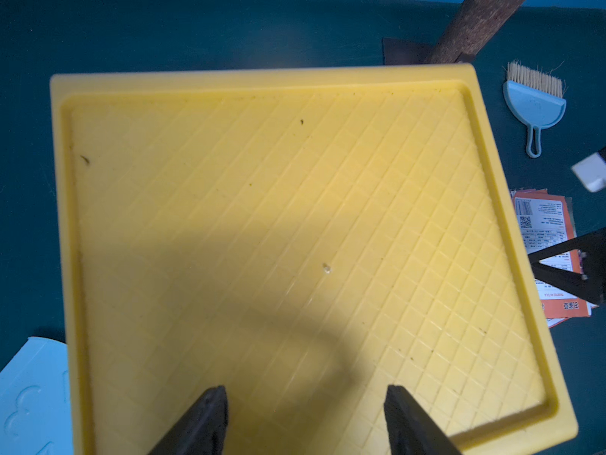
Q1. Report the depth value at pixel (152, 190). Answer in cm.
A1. 11.3 cm or so.

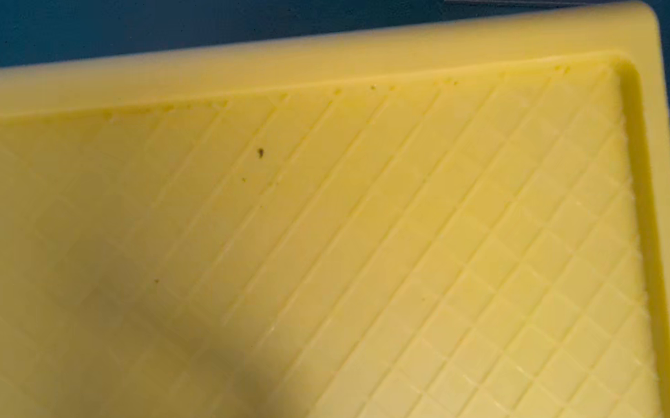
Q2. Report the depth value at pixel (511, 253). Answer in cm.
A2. 13.2 cm or so.

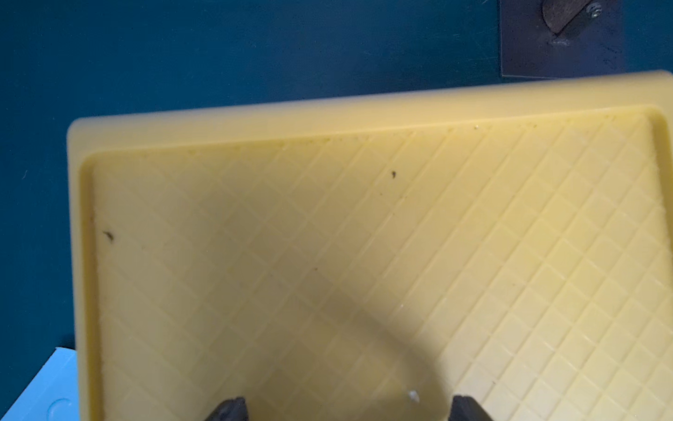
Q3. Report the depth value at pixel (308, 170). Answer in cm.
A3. 10.4 cm or so.

